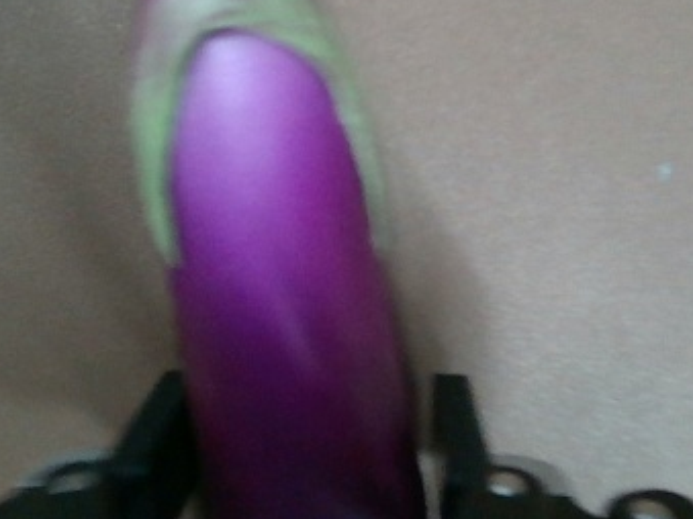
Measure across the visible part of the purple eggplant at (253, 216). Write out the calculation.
Actual size: about 3.8 cm
Edge pixels: (153, 235), (380, 194)
Size in the image = sqrt((380 - 153)^2 + (235 - 194)^2) = 231 px
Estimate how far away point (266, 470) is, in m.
0.12
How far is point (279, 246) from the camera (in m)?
0.12
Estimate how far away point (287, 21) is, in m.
0.12
